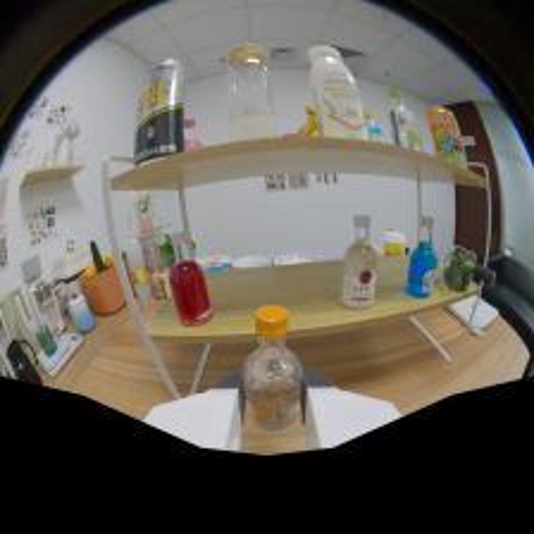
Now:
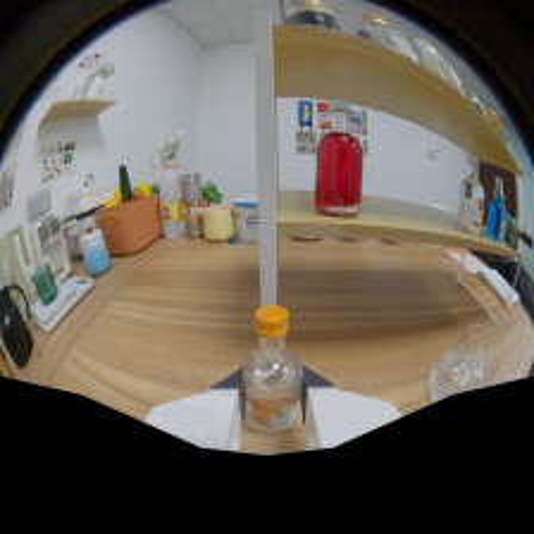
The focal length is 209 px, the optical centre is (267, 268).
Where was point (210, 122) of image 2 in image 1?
hidden
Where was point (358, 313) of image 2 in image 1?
hidden
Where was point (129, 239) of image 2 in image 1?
[107, 302]
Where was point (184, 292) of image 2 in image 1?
[145, 351]
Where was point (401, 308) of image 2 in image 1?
[317, 363]
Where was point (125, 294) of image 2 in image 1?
[105, 351]
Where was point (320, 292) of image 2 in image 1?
[245, 351]
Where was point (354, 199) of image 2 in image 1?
[198, 313]
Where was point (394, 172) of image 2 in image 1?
[366, 195]
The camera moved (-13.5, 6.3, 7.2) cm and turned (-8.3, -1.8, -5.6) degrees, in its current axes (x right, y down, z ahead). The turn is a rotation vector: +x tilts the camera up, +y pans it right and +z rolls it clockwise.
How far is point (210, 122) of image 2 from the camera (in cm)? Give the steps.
In image 1: hidden, so can't triangulate
Estimated depth ≈ 156.6 cm
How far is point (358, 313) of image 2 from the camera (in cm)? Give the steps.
In image 1: hidden, so can't triangulate
Estimated depth ≈ 28.8 cm
